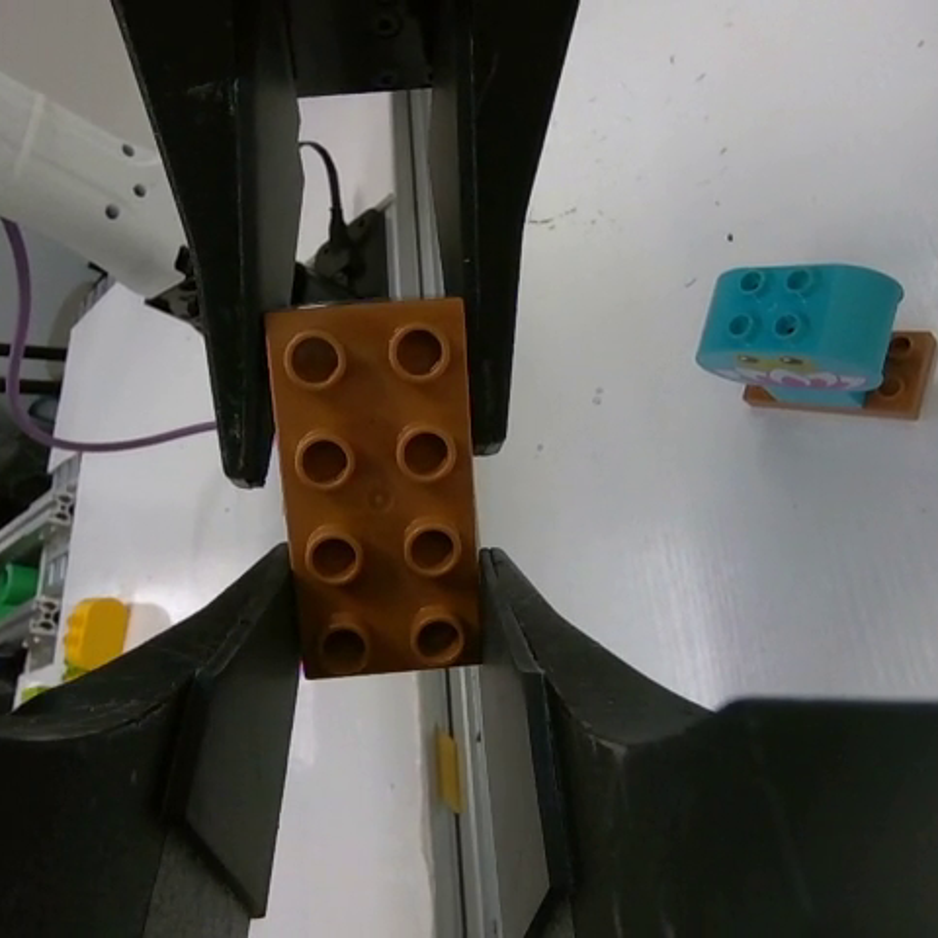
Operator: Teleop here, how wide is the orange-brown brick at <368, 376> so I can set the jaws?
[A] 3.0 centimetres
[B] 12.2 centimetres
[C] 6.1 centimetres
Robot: A
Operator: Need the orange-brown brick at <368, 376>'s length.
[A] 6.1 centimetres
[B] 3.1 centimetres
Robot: A
